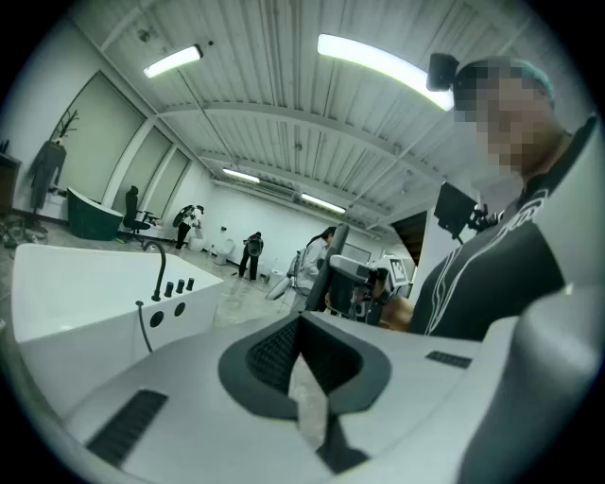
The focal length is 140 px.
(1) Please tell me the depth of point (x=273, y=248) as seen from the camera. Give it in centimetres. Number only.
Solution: 453.9
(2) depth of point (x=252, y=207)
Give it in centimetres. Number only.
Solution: 459.0
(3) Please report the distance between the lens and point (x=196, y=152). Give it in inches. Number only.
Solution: 119.6
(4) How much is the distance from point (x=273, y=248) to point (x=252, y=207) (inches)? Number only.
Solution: 61.0
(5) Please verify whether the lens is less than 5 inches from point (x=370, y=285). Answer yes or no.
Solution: no
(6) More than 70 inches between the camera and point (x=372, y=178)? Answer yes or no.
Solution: yes
